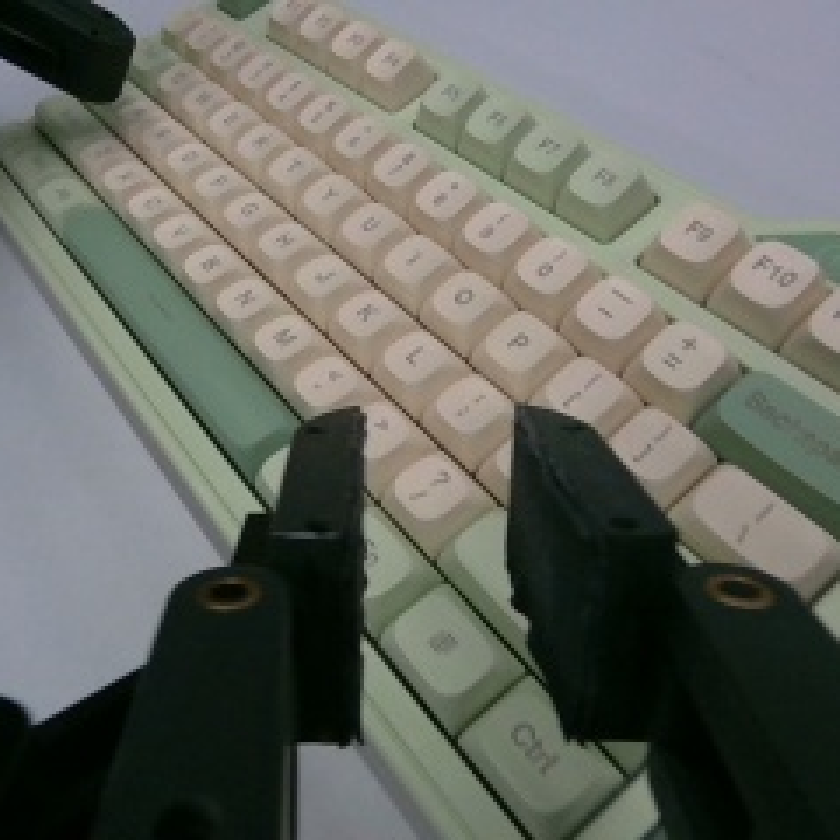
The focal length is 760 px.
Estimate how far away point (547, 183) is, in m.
0.192
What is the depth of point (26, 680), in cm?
18.0
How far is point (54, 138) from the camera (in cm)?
26.6
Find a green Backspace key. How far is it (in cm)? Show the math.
Position in the image: (806, 460)
Edge pixels: (780, 496), (839, 418)
Apparent size = sqrt((839 - 780)**2 + (496 - 418)**2) = 98 px
Physical size ~ 1.8 cm
Depth = focal length * physical size / apparent size = 760 * 1.8 / 98 = 14.0 cm
